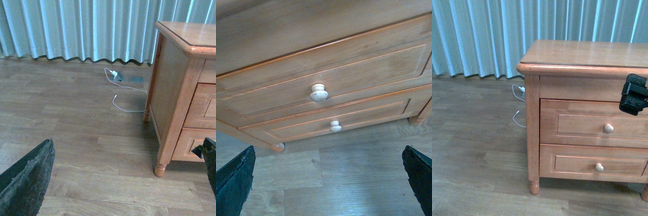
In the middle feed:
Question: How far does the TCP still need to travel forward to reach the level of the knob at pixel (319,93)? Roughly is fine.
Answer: 14 centimetres

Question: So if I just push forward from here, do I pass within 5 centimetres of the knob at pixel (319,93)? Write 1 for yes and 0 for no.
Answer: 1

